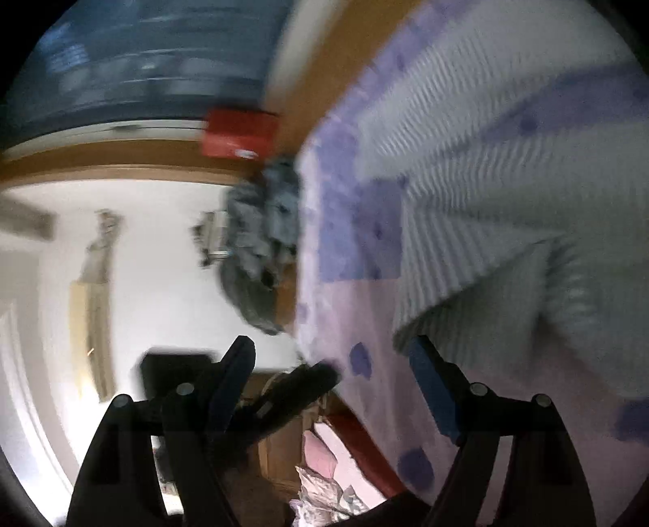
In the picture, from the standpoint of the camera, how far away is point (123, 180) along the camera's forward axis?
0.422 m

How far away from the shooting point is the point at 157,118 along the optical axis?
0.372m
